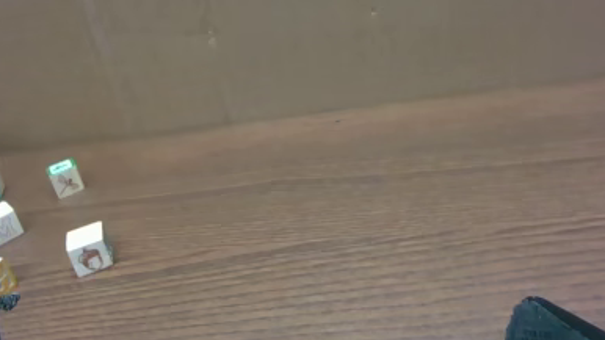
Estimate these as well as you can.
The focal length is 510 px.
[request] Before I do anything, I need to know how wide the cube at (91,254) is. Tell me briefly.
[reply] Just about 1.3 inches.
